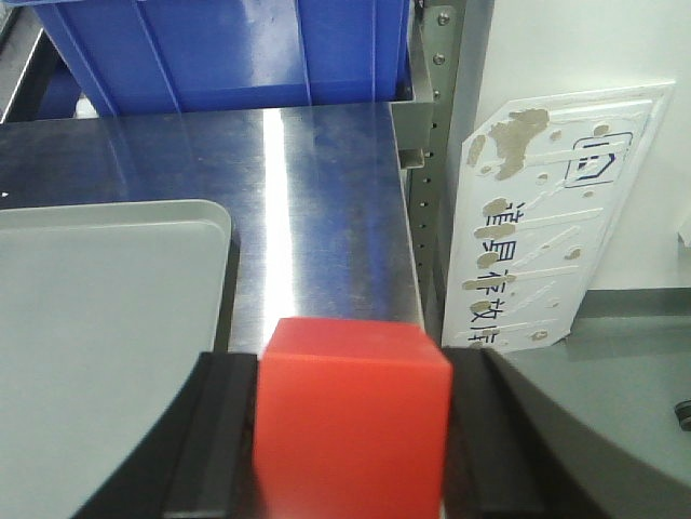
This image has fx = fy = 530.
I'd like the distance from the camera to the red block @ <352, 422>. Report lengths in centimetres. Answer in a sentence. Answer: Measured from the camera, the red block @ <352, 422> is 8.6 centimetres away.
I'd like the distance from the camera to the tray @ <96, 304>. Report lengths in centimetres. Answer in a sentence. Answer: Measured from the camera, the tray @ <96, 304> is 38.1 centimetres away.
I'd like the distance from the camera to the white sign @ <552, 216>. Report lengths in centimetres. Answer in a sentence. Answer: Measured from the camera, the white sign @ <552, 216> is 95.0 centimetres away.
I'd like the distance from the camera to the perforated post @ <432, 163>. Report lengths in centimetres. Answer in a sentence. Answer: Measured from the camera, the perforated post @ <432, 163> is 77.0 centimetres away.
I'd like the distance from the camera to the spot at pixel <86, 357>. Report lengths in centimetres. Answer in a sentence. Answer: Measured from the camera, the spot at pixel <86, 357> is 35.3 centimetres away.
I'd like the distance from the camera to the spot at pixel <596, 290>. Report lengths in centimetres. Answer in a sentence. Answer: Measured from the camera, the spot at pixel <596, 290> is 118.5 centimetres away.
